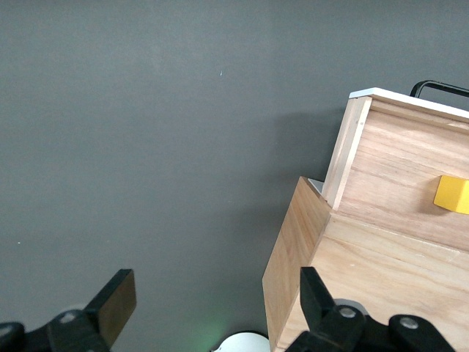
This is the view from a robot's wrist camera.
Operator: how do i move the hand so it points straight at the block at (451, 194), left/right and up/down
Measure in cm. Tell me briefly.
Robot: Shift it 33.2cm to the right and 1.6cm up.
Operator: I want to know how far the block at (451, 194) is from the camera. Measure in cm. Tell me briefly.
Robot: 42.2cm or so.
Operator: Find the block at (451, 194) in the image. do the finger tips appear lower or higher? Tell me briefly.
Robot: The finger tips are lower in the image.
